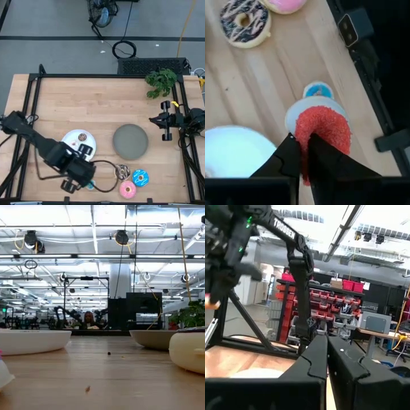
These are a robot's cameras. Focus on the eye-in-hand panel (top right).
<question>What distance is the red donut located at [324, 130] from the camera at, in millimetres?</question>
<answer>102mm, roughly.</answer>
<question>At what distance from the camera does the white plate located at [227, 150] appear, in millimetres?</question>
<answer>That's 301mm.</answer>
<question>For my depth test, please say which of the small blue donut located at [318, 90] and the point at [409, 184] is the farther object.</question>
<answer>I'd go with the small blue donut located at [318, 90].</answer>
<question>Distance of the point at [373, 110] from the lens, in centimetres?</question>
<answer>It's 32.8cm away.</answer>
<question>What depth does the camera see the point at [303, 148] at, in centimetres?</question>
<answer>Looks like 8.9cm.</answer>
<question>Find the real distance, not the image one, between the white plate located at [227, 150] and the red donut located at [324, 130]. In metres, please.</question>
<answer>Looks like 0.256m.</answer>
